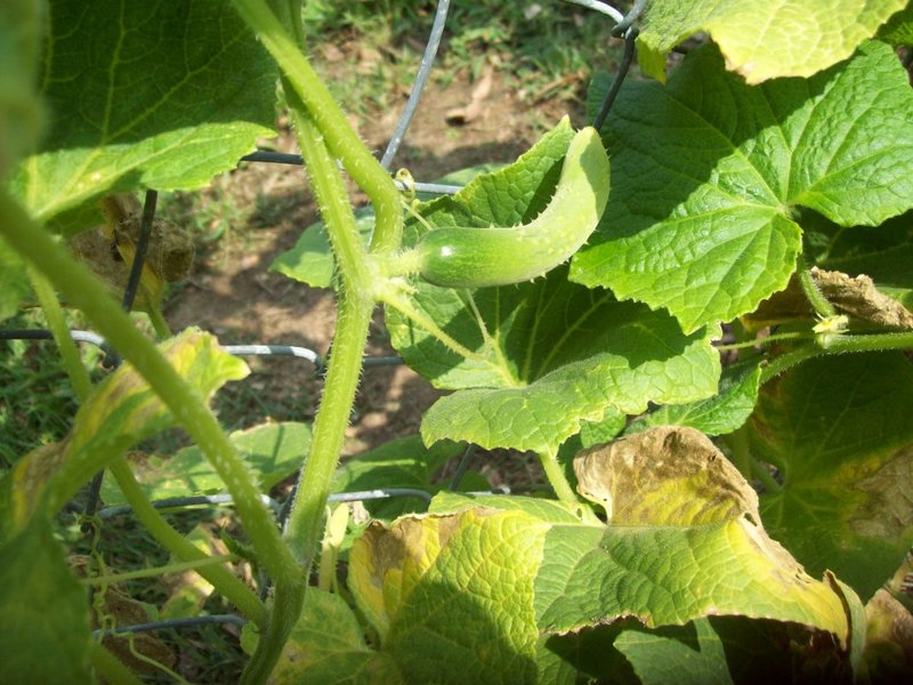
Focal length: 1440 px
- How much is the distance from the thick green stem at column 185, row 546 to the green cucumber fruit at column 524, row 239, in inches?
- approximately 6in
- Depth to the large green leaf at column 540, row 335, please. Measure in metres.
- approximately 0.59m
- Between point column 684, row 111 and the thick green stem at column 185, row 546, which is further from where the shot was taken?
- point column 684, row 111
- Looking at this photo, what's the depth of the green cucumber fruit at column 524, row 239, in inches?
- approximately 19in
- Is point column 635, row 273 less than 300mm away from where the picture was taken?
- nope
